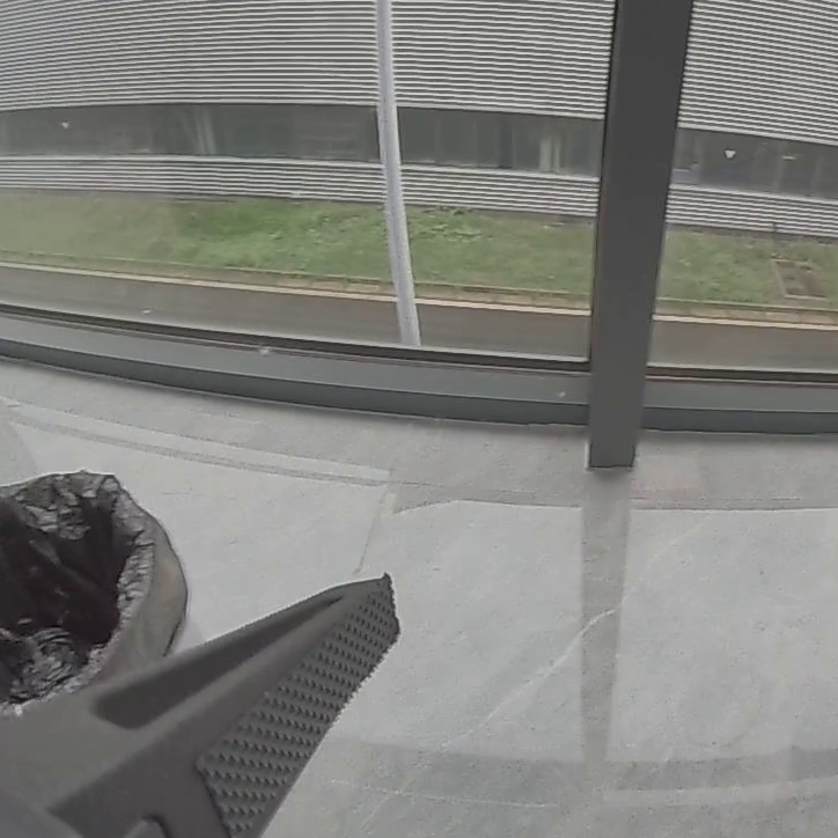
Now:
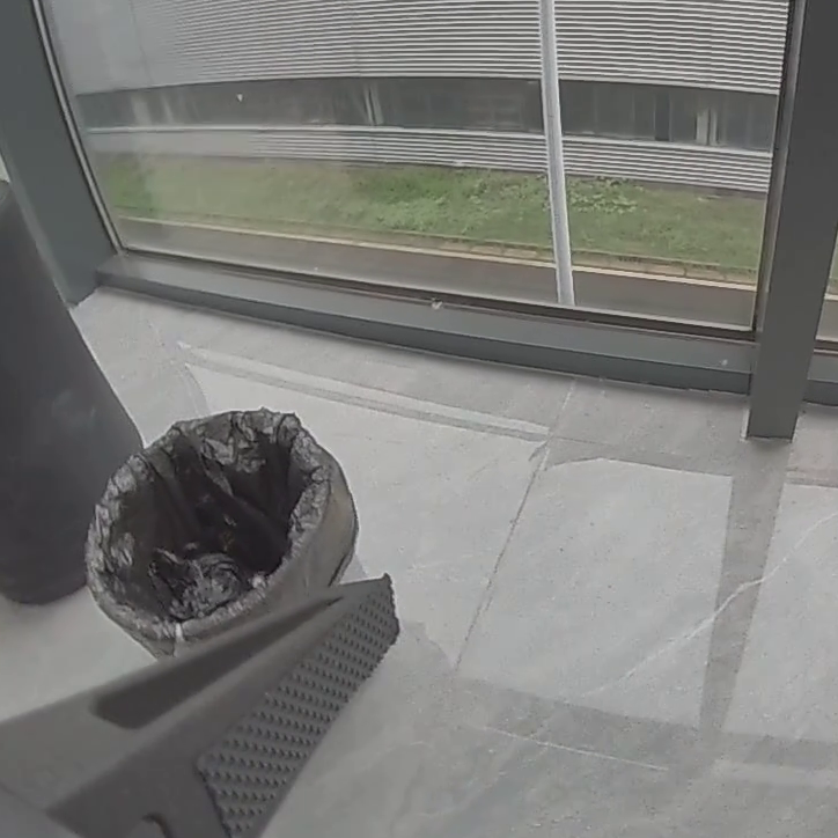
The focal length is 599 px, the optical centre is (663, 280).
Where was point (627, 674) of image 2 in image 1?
[489, 717]
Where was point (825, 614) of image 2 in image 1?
[683, 637]
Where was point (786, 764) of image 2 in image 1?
[658, 791]
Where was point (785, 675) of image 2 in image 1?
[648, 702]
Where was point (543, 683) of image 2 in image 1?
[403, 734]
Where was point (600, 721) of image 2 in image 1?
[465, 768]
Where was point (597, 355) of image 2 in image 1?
[438, 391]
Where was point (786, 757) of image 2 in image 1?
[658, 784]
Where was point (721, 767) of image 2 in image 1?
[594, 802]
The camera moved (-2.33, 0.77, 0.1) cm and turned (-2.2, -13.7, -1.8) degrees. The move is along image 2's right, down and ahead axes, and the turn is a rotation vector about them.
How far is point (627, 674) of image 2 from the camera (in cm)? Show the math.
In image 1: (489, 717)
Lens distortion: too large to triangulate
Estimated depth ≈ 53.3 cm
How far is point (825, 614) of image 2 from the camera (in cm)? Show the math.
In image 1: (683, 637)
Lens distortion: too large to triangulate
Estimated depth ≈ 58.5 cm
